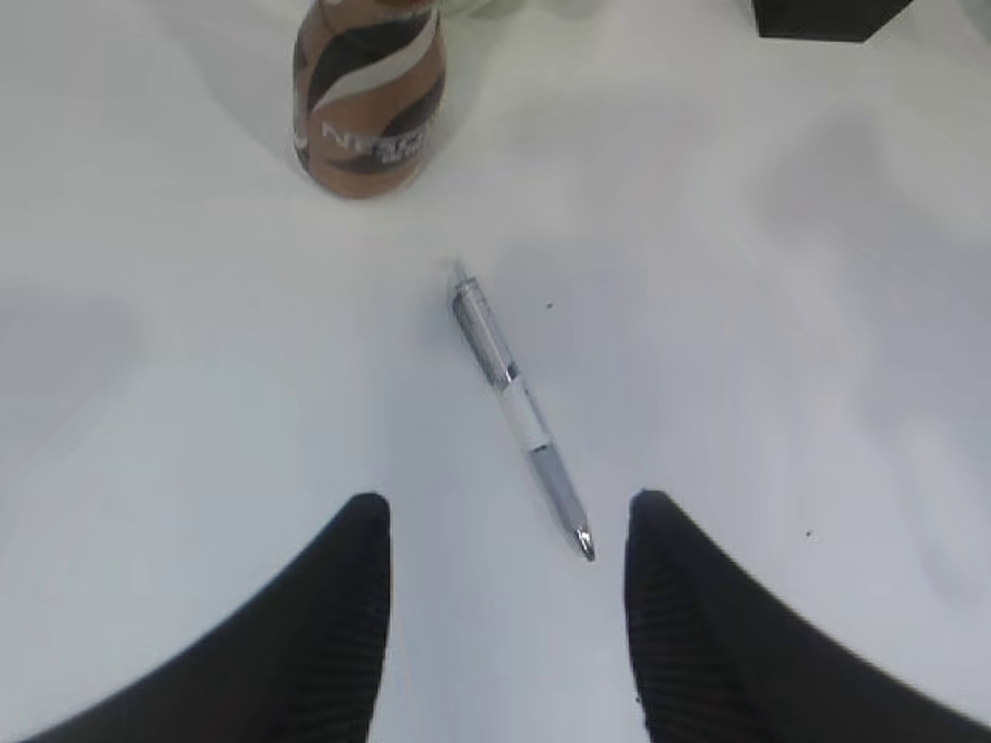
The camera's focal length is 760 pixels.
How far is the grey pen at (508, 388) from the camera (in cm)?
34.7
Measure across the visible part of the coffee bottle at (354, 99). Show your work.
Physical span ≈ 5.5 cm
Edge pixels: (294, 99), (440, 99)
Apparent span = 440 - 294 = 146 px
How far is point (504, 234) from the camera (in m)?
0.368
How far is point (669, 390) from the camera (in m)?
0.371
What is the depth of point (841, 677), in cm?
7.1
